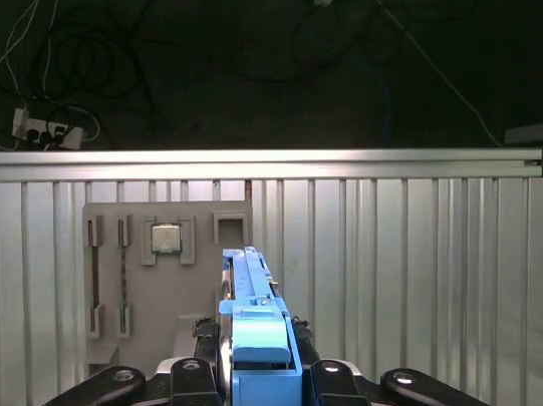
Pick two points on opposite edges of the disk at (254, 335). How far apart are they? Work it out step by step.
Actual size ≈ 2.6 cm
Opposite edges: (219, 335), (296, 335)
Size in pixels = 296 - 219 = 77 px
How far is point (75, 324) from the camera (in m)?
0.496
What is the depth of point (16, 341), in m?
0.494
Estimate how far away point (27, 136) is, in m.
1.281
